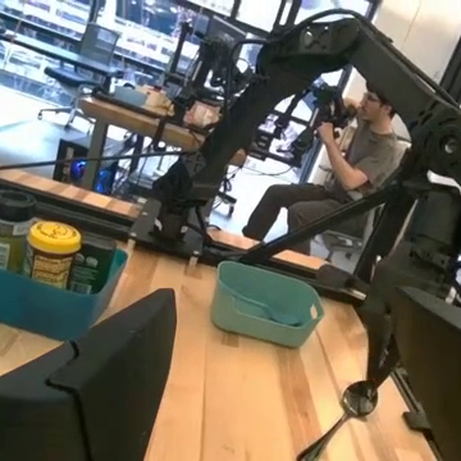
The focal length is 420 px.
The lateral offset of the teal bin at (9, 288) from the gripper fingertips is 25.7 cm to the left.
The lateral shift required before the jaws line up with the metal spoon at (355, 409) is 11.0 cm to the right.
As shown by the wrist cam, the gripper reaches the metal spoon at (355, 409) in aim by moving down.
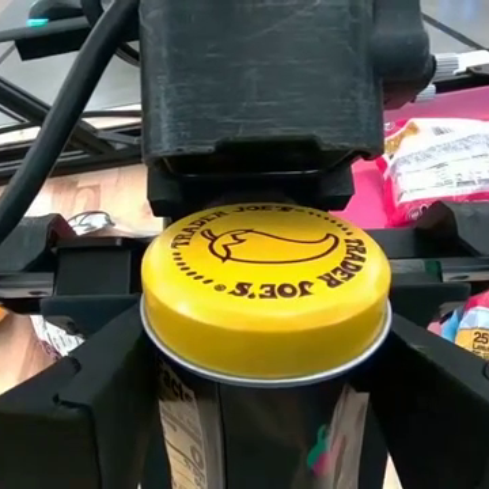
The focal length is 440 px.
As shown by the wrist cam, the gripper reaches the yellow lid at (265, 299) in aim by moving up.
